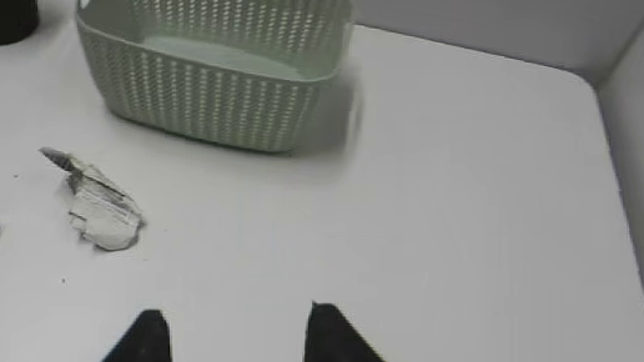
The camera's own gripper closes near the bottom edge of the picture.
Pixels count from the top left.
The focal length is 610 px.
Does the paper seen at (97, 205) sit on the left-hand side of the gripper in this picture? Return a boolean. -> True
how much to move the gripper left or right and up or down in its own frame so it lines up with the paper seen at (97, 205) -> Left by 9.6 cm and down by 9.1 cm
